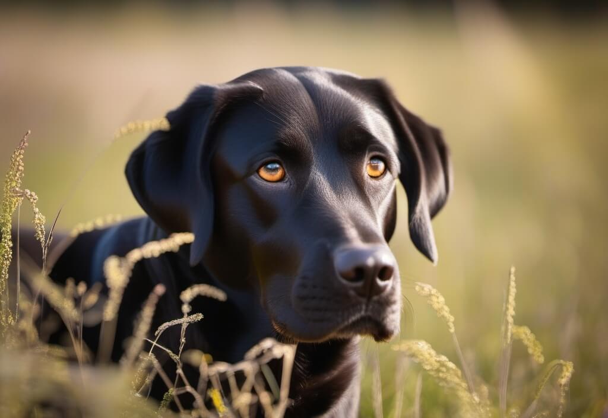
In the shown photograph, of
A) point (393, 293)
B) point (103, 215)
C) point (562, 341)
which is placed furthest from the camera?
point (103, 215)

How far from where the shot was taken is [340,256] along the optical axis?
7.38 feet

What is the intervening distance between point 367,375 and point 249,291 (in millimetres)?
1179

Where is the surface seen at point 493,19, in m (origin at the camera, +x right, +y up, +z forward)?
(1.92, 1.92, 6.69)

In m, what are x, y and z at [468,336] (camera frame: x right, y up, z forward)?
(1.08, -0.84, 4.35)

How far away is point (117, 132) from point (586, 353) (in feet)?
10.6

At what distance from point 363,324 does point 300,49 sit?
1000 centimetres

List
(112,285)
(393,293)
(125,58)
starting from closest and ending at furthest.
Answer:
(112,285), (393,293), (125,58)

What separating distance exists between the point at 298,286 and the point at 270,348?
52 centimetres

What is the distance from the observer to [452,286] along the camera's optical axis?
17.3 ft

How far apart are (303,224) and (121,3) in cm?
1301

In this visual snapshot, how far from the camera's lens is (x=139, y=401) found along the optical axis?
1938mm

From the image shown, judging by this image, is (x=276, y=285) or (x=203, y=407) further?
(x=276, y=285)

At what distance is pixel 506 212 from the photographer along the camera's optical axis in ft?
24.9

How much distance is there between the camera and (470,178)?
28.9ft

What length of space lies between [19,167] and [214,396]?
96 centimetres

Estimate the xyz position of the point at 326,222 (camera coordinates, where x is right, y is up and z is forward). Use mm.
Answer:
(82, -51, 2432)

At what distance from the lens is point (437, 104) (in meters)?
10.4

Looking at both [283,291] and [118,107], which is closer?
[283,291]

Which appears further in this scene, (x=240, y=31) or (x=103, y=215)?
(x=240, y=31)

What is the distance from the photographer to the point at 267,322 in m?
2.81

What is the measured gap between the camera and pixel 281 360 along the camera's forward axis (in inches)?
117

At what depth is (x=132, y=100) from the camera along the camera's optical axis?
9.16m
